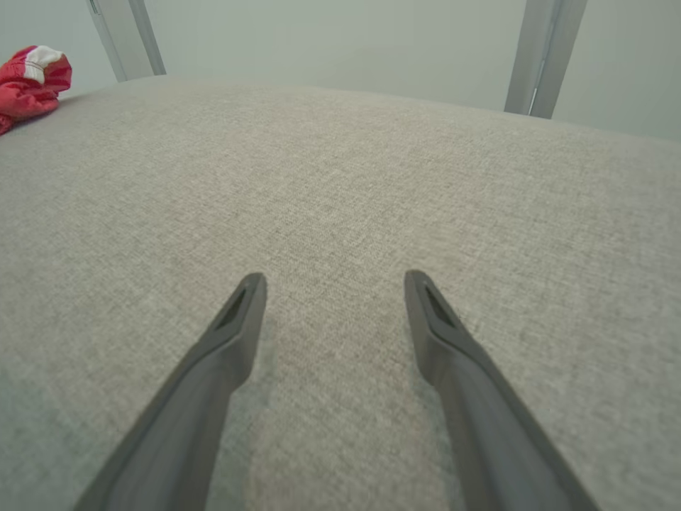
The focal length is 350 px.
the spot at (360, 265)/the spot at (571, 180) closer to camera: spot at (360, 265)
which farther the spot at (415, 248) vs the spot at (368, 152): spot at (368, 152)
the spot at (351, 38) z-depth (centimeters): 65
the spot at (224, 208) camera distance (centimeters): 17
